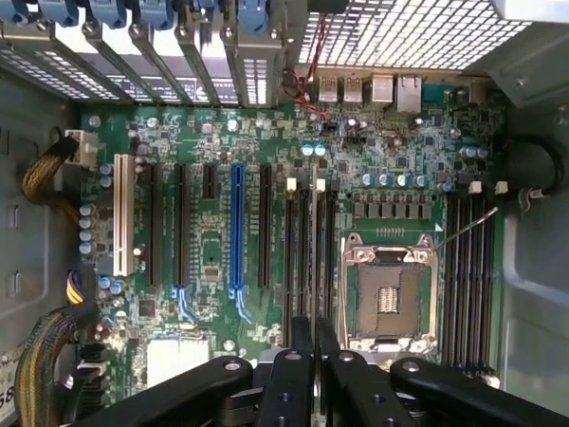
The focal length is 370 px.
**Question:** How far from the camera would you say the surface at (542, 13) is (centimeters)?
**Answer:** Roughly 15.0 cm from the viewpoint.

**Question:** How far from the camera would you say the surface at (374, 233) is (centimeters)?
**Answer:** Roughly 28.4 cm from the viewpoint.

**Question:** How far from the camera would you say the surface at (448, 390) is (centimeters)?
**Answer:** Roughly 9.0 cm from the viewpoint.

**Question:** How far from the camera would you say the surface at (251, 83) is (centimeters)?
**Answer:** Roughly 21.9 cm from the viewpoint.

